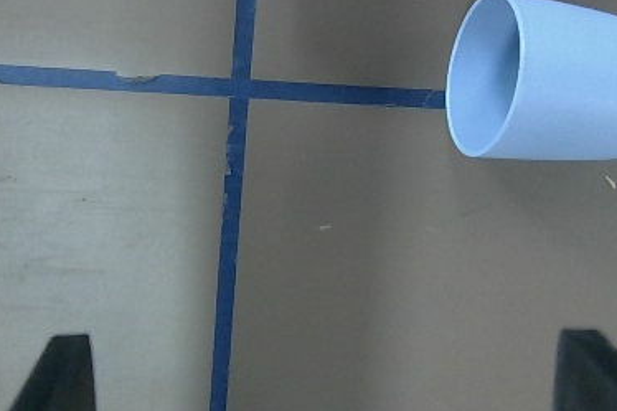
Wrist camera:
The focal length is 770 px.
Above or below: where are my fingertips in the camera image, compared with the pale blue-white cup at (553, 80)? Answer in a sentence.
The fingertips appear below the pale blue-white cup at (553, 80) in the camera image.
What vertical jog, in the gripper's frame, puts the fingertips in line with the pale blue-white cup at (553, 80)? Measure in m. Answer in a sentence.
In the gripper's own frame, the vertical correction needed to align with the pale blue-white cup at (553, 80) is 0.038m up.
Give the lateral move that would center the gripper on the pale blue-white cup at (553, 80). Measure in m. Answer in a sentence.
Measured left/right from the fingertips, the pale blue-white cup at (553, 80) sits 0.106m right.
